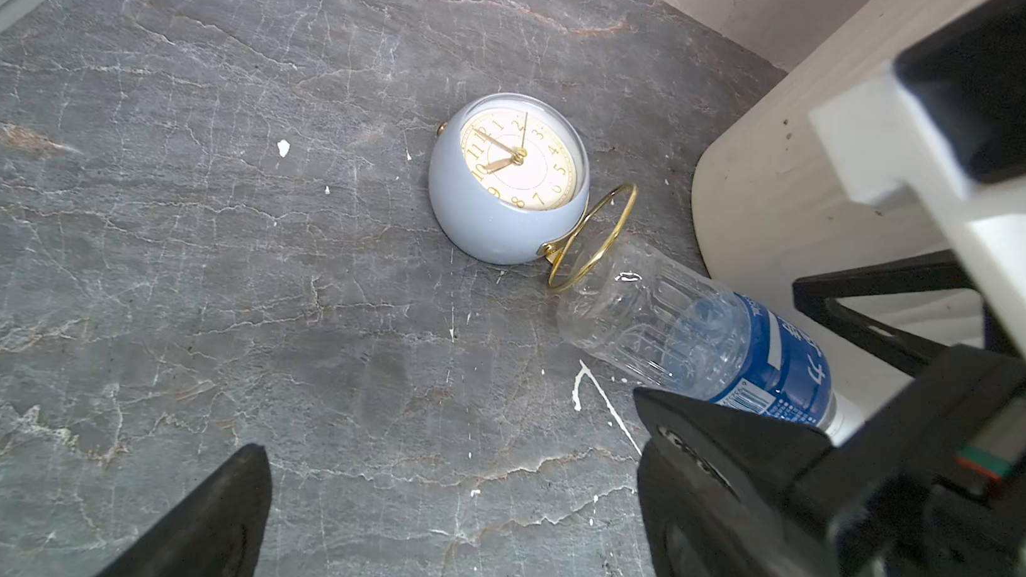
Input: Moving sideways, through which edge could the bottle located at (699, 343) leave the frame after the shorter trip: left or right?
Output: right
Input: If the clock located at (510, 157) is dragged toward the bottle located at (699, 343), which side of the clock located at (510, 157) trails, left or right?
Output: left
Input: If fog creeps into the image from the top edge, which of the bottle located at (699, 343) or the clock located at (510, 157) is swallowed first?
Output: the clock
